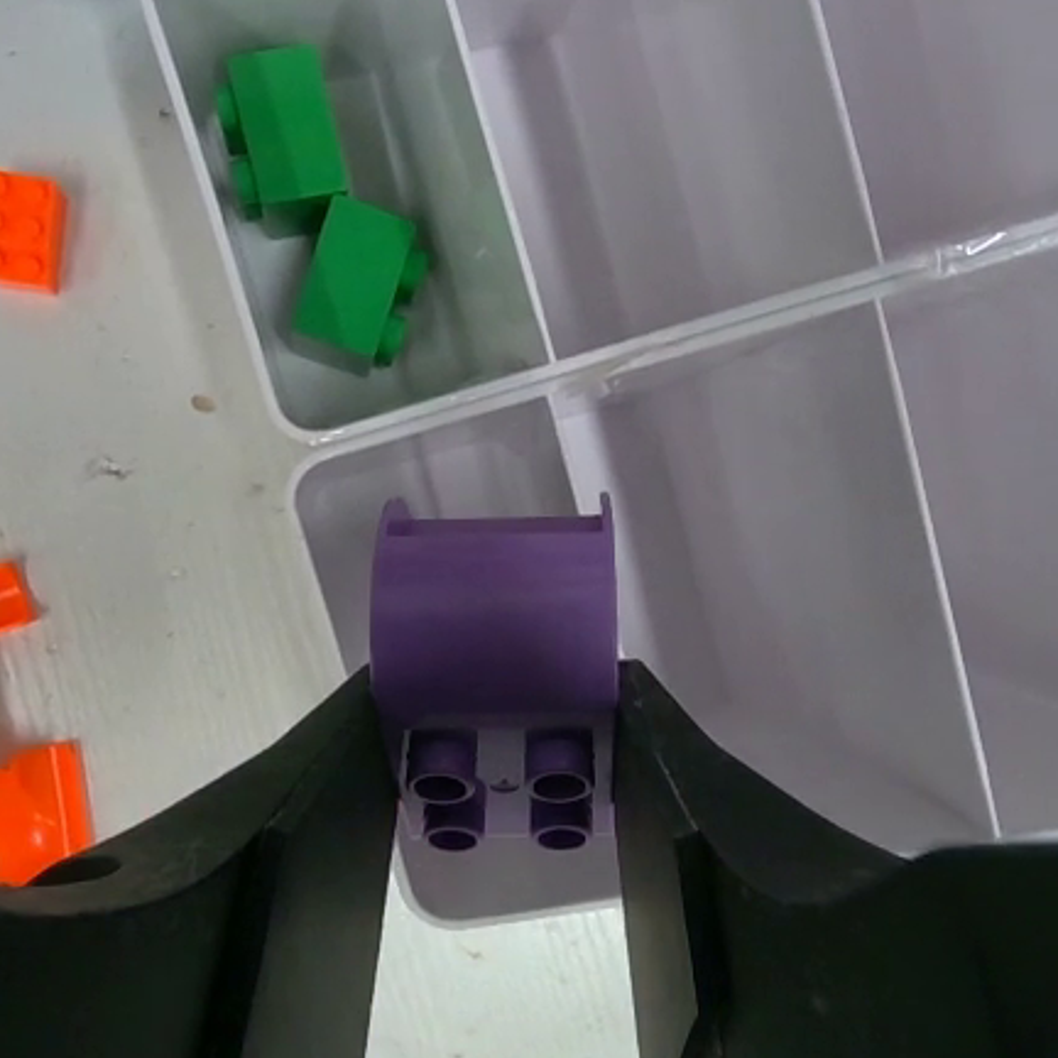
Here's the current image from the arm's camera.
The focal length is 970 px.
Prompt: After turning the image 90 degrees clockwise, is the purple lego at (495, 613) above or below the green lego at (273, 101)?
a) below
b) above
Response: a) below

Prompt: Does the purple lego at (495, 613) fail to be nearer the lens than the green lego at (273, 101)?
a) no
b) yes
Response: a) no

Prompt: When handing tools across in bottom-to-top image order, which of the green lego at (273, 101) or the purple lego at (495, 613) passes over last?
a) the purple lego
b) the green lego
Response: b) the green lego

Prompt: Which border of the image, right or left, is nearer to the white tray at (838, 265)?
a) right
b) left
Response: a) right

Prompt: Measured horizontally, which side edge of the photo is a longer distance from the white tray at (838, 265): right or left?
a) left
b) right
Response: a) left

